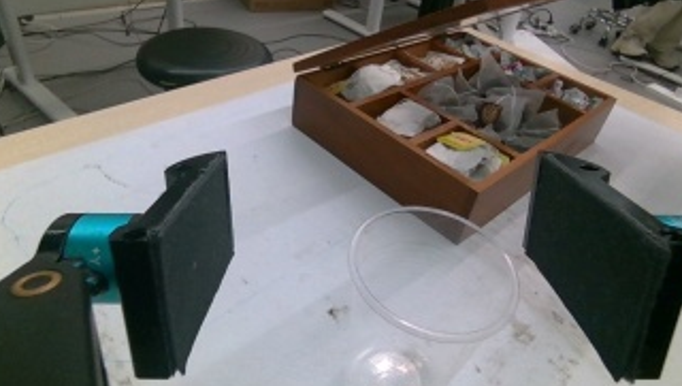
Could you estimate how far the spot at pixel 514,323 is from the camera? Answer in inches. around 11.4 in
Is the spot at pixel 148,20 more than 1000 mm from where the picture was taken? yes
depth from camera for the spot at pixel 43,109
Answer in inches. around 57.5 in
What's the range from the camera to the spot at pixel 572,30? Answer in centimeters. around 299.5 cm
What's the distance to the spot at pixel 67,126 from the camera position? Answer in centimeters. around 40.1 cm
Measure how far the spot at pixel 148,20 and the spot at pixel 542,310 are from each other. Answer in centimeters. around 243.7 cm
